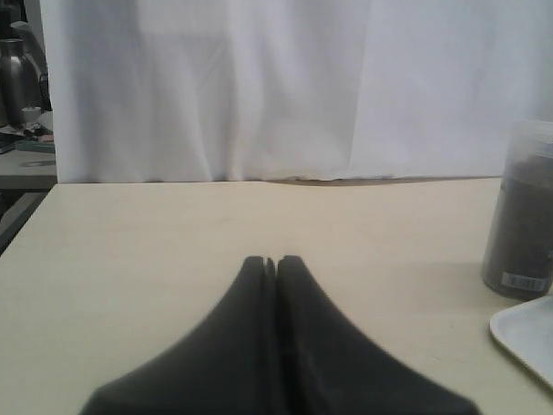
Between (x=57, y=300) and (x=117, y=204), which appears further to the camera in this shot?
(x=117, y=204)

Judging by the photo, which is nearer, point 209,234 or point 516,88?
point 209,234

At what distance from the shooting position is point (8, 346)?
0.40 metres

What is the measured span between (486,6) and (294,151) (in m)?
0.34

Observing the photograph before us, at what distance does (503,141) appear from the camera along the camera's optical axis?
734mm

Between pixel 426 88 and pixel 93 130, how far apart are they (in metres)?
0.50

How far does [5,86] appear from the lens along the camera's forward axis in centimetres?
93.9

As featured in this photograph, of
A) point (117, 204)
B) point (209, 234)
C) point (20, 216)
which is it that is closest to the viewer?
point (209, 234)

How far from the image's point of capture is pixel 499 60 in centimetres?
66.7

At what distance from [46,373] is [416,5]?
24.10 inches

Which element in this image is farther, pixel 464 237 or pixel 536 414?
pixel 464 237

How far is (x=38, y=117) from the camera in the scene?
0.96 meters

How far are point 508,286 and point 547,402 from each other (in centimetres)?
13.4

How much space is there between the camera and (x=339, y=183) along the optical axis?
0.72 metres

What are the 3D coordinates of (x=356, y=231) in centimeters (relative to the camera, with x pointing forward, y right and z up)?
(58.8, 10.5, -3.1)

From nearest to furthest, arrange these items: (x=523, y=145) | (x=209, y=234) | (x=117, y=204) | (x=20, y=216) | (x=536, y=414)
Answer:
(x=536, y=414)
(x=523, y=145)
(x=209, y=234)
(x=117, y=204)
(x=20, y=216)

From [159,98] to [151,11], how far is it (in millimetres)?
115

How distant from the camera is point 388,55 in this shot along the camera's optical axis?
25.35 inches

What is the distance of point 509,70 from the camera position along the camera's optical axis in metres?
0.68

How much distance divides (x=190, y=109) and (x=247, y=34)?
0.443ft

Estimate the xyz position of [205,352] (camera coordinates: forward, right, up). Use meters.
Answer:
(0.071, -0.011, -0.023)

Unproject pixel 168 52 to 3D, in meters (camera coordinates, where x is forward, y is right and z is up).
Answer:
(0.614, -0.148, 0.214)

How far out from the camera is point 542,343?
41.1 cm
